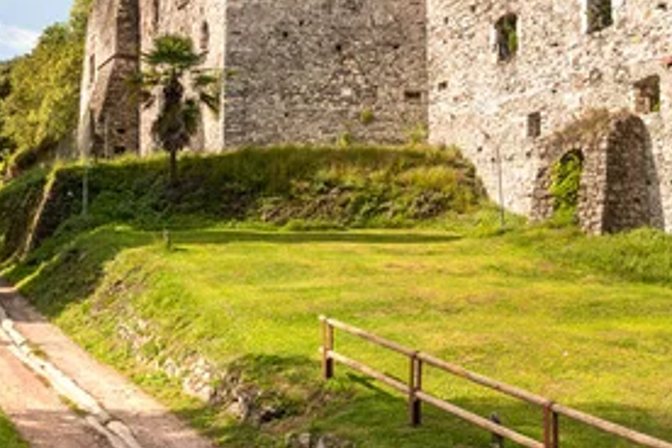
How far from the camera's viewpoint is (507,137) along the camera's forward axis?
2586cm

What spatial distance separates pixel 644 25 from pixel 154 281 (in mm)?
12444

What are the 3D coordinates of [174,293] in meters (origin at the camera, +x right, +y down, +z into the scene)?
(-2.99, 1.28, 17.69)

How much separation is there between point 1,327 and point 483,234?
11.6 m

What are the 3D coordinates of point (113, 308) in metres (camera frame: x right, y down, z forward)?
(-4.48, 1.68, 19.30)

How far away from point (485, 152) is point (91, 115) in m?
21.0

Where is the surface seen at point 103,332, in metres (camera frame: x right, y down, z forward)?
(-4.47, 2.08, 18.50)

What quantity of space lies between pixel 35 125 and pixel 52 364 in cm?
3919

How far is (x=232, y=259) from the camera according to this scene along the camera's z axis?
20225 mm

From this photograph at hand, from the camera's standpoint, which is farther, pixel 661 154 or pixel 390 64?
pixel 390 64

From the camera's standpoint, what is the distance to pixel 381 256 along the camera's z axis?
68.3ft

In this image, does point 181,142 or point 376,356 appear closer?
point 376,356

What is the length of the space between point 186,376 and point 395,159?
14.5 m

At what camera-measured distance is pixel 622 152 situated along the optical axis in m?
21.2

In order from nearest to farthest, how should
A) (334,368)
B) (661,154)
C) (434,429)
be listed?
1. (434,429)
2. (334,368)
3. (661,154)

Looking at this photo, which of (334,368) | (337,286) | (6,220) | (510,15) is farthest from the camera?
(6,220)

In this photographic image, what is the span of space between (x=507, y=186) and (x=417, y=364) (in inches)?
614

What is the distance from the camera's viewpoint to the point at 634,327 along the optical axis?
1463cm

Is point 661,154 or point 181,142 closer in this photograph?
point 661,154

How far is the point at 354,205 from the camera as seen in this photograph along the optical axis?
87.8 ft

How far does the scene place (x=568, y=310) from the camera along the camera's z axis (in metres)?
15.8

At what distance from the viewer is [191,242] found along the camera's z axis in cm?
2280

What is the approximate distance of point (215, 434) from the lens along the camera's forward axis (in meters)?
12.4
